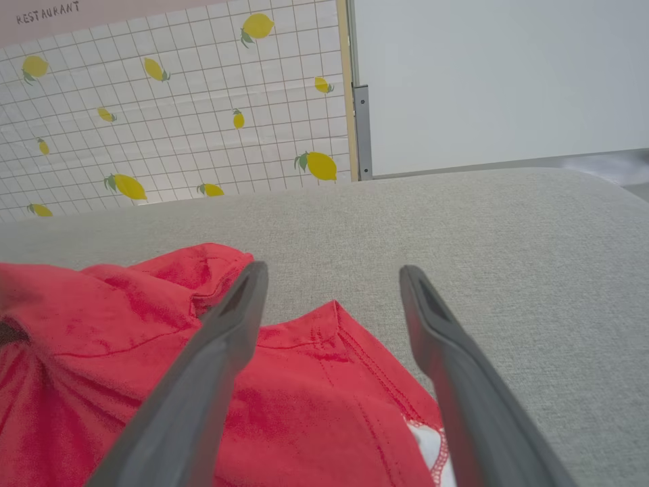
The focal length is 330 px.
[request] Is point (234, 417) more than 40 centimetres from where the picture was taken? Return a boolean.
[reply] false
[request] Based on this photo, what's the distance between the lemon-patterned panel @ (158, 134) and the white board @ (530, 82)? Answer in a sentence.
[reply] Between the lemon-patterned panel @ (158, 134) and the white board @ (530, 82), the distance is 105.1 centimetres.
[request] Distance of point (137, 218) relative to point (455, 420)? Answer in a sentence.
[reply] Going straight from point (455, 420) to point (137, 218) covers 45.5 centimetres.
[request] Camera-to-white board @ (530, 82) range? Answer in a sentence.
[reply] The white board @ (530, 82) sits 93.8 centimetres from the camera.
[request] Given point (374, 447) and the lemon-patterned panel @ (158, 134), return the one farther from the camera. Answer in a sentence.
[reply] Of the pair point (374, 447) and the lemon-patterned panel @ (158, 134), the one farther out is the lemon-patterned panel @ (158, 134).
